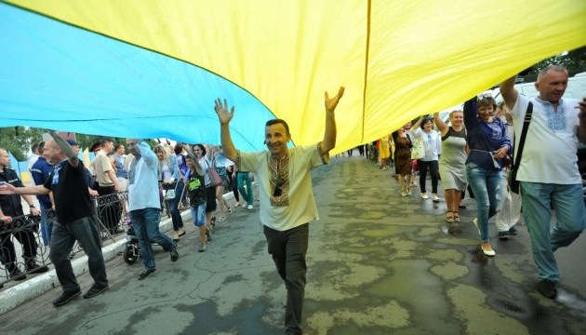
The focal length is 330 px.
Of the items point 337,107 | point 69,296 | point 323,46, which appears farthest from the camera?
point 69,296

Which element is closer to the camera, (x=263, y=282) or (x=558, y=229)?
(x=558, y=229)

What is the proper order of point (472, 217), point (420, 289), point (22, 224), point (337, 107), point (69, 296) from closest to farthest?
point (337, 107) < point (420, 289) < point (69, 296) < point (22, 224) < point (472, 217)

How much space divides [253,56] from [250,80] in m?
0.32

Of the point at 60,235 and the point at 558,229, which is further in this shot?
the point at 60,235

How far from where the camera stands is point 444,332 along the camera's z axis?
9.12 ft

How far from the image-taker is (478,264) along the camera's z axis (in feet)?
13.5

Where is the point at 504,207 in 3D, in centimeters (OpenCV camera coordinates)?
(320, 60, 494)

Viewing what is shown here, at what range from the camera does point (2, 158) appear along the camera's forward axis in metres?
4.88

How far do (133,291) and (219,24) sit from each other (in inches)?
155

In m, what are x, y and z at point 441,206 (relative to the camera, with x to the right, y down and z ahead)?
(3.36, 0.87, 7.39)

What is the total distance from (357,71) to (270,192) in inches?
49.5

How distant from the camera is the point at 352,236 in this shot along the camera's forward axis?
5.75 m

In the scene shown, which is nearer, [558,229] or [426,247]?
[558,229]

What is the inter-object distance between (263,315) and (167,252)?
10.7ft

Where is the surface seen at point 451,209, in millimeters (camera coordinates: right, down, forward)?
(2946, 786, 6062)

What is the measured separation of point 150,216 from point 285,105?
3286 millimetres

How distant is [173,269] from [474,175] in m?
4.59

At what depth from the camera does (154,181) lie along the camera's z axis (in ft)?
16.4

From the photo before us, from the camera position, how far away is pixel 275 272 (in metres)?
4.46

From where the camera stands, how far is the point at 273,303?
3.56 metres

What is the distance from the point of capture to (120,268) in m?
5.41

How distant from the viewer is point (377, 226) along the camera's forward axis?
20.6ft
